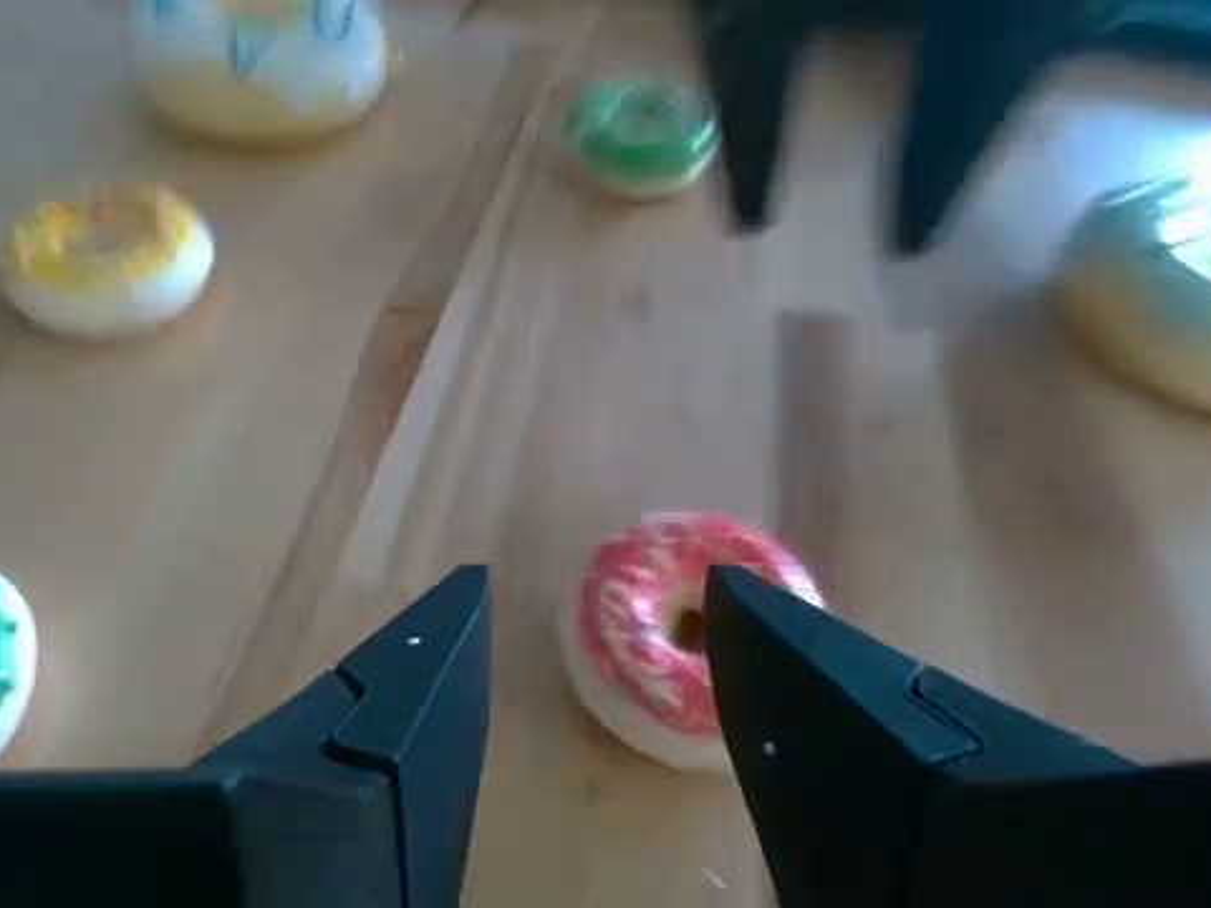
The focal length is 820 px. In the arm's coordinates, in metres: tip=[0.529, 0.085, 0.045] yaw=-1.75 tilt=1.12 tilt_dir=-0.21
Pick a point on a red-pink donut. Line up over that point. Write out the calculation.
Red-pink donut: pixel (634, 616)
Going straight down, the gripper lands at: (588, 725)
Offset right in the picture ~ 0.008 m
Offset up in the picture ~ 0.015 m
Picture right, in the arm's axes = (cos(yaw), sin(yaw)) = (cos(-1.75), sin(-1.75)) = (-0.178, -0.984)
Picture up, in the arm's axes = (-sin(yaw), cos(yaw)) = (0.984, -0.178)
Move = offset right * picture right + offset up * picture up = 0.008 * (-0.178, -0.984) + 0.015 * (0.984, -0.178) = (0.013, -0.011) m
Target = tip + move = (0.529, 0.085) + (0.013, -0.011) = (0.542, 0.074) m
Length of the move = sqrt(0.013**2 + (-0.011)**2) = 0.017 m
Already lined up (within 0.02 m)? 0.017 < 0.02, so yes
